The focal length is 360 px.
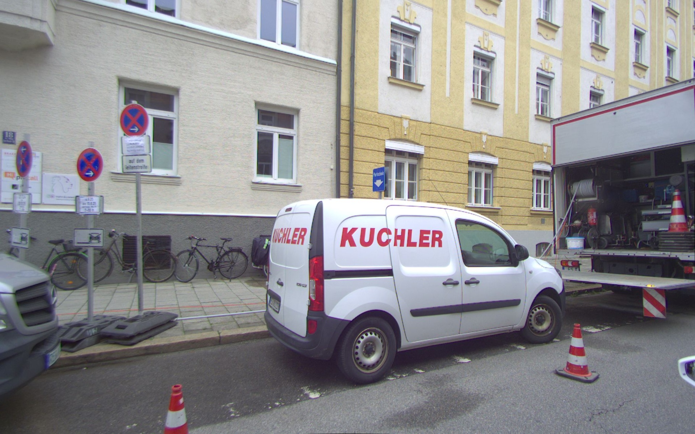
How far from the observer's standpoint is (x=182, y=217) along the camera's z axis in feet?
27.5

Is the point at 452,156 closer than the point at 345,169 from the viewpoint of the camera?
No

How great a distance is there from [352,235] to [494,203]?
11558 mm

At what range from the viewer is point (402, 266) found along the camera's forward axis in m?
3.67

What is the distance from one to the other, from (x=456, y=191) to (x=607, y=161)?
4694mm

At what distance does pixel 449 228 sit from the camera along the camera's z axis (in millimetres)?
4131

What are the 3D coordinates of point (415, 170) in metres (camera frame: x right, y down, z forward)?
(2.22, -1.61, 12.07)

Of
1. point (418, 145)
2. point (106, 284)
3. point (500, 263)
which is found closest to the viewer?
point (500, 263)

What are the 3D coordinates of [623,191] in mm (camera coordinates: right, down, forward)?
(6537, -641, 8530)

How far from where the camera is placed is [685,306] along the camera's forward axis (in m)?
6.65

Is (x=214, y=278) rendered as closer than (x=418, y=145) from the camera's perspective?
Yes

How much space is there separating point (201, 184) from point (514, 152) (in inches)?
457

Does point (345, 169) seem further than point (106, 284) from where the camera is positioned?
Yes

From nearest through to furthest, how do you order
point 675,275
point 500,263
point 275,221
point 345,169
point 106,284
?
point 275,221, point 500,263, point 675,275, point 106,284, point 345,169

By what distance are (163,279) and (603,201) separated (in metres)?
10.3

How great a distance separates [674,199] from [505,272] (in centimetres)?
427

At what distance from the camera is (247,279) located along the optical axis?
343 inches

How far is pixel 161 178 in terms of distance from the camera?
26.9ft

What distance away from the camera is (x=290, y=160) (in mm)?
9855

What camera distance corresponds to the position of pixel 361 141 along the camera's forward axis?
1074cm

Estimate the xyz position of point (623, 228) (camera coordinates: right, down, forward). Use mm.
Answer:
(6201, 180, 8099)

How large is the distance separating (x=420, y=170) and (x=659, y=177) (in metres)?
6.09

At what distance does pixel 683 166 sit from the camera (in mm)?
6186
